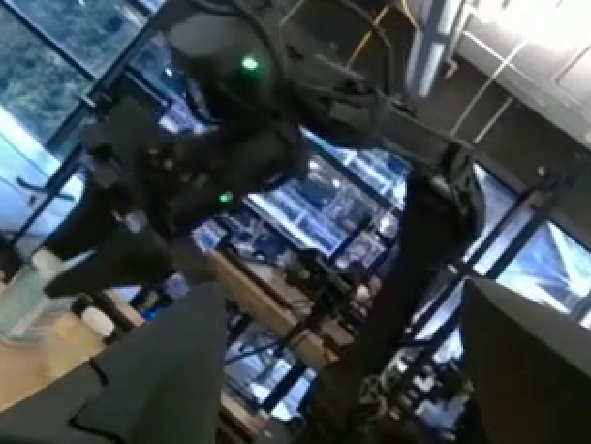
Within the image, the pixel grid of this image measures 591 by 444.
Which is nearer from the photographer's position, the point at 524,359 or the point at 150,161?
the point at 524,359

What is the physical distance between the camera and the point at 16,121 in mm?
4222

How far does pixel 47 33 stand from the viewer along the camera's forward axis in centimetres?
425.9

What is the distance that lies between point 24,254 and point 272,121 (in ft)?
1.13

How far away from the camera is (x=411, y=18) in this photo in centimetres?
436.2

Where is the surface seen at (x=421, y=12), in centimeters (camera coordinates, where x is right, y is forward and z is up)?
(76.2, 377.0, 127.0)

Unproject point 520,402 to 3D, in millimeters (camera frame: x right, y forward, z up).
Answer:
(30, 84, -24)

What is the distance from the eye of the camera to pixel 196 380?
0.269 feet

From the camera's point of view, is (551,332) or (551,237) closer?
(551,332)

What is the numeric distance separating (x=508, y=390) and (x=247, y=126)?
14.51 inches

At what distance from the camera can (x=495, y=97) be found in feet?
14.33

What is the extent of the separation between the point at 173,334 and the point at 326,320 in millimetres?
2302

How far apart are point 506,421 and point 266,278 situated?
2308mm

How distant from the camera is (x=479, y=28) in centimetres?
404.3

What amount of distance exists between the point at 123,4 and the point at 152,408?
4648 mm

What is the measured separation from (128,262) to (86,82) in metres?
4.18

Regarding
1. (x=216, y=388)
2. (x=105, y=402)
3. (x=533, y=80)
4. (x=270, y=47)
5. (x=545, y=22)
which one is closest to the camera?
(x=105, y=402)

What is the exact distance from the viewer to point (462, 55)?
4399mm

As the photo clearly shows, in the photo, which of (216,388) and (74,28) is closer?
(216,388)

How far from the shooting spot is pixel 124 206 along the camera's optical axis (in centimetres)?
43.9

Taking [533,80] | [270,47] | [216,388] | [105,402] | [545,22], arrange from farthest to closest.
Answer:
[533,80] → [545,22] → [270,47] → [216,388] → [105,402]

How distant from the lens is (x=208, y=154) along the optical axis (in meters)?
0.43

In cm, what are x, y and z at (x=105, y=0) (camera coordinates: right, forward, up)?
(-132.2, 428.2, 153.8)
